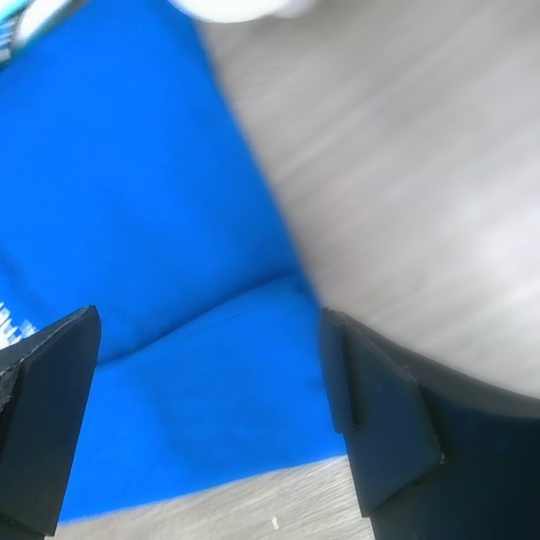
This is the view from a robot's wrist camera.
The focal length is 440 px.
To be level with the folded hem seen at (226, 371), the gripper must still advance 57 mm.
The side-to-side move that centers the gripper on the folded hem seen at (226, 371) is 9 mm right.
